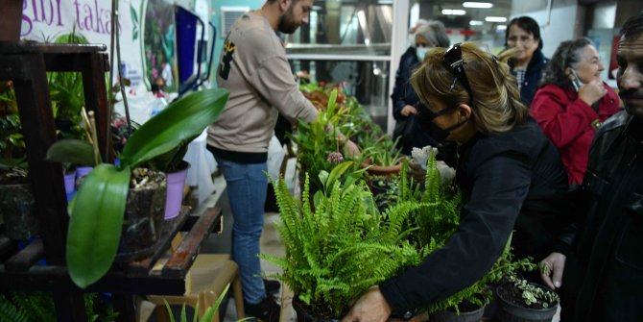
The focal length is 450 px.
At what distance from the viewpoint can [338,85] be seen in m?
4.73

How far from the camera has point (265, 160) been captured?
2.20 metres

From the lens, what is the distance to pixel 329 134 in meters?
2.10

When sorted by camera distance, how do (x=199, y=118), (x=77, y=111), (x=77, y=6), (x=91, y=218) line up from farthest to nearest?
(x=77, y=6), (x=77, y=111), (x=199, y=118), (x=91, y=218)

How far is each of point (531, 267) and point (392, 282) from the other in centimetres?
35

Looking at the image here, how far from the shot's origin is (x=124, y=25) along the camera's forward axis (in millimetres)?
3189

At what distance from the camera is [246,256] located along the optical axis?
7.41 feet

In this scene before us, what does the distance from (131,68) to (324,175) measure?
7.68ft

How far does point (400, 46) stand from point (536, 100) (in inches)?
132

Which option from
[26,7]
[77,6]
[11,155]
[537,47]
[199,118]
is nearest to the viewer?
[199,118]

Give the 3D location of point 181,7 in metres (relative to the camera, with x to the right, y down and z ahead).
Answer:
(-1.40, -1.54, 4.52)

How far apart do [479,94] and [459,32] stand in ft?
16.4

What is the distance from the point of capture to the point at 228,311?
2469mm

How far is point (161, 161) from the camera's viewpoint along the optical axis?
94 cm

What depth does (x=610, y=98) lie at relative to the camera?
2346mm

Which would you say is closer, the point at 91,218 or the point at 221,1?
the point at 91,218

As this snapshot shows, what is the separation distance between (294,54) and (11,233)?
16.8 feet

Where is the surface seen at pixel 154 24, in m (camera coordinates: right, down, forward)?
(-1.43, -1.17, 3.87)

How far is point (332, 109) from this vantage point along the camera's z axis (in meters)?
2.12

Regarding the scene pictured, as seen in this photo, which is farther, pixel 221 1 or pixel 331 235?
pixel 221 1

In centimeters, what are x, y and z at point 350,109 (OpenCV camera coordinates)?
(22, -38, 332)

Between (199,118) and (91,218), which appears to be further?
(199,118)

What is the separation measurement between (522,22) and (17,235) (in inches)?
117
